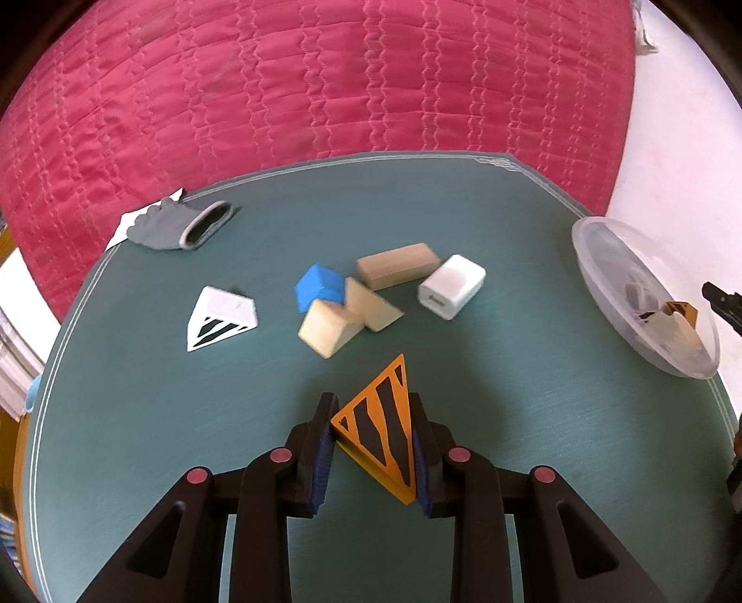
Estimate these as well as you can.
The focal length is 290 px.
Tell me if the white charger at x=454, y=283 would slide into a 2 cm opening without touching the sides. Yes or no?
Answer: No.
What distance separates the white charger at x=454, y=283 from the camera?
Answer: 19.0 cm.
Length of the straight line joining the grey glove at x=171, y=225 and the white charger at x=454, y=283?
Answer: 34.4 cm.
